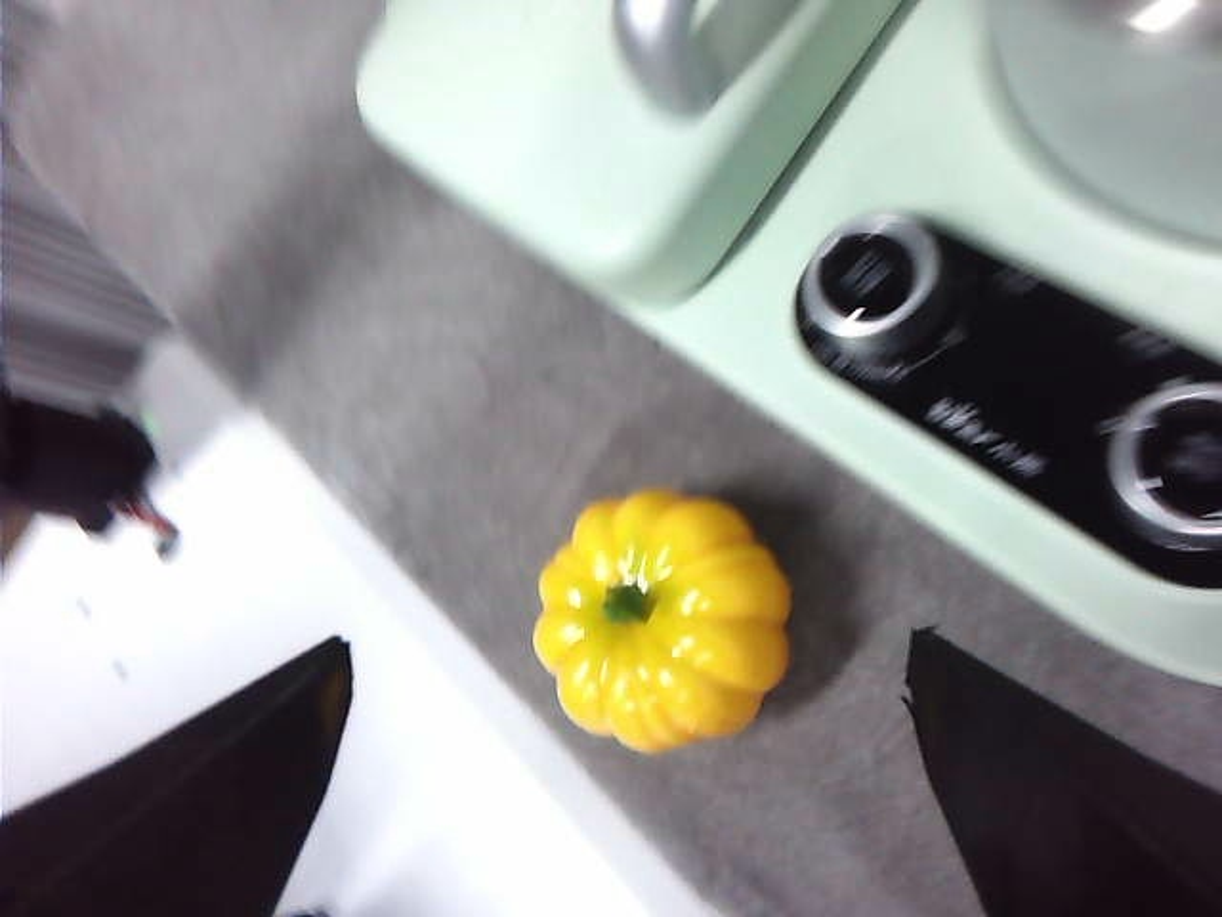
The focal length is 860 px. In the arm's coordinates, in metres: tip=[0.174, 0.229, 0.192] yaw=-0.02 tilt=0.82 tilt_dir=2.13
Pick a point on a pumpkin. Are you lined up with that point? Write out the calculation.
Pumpkin: at (663, 618)
Spot straight below the gripper: (910, 692)
Error right in the picture ≈ -0.056 m
Error up in the picture ≈ 0.020 m
Picture right, in the arm's axes = (cos(yaw), sin(yaw)) = (cos(-0.02), sin(-0.02)) = (1.000, -0.020)
Picture up, in the arm's axes = (-sin(yaw), cos(yaw)) = (0.020, 1.000)
Move = error right · picture right + error up · picture up = -0.056 · (1.000, -0.020) + 0.020 · (0.020, 1.000) = (-0.056, 0.021) m
Target = tip + move = (0.174, 0.229) + (-0.056, 0.021) = (0.118, 0.250) m
Distance to move = √((-0.056)² + 0.021²) = 0.060 m
Lined up (within 0.02 m)? 0.060 ≥ 0.02, so no
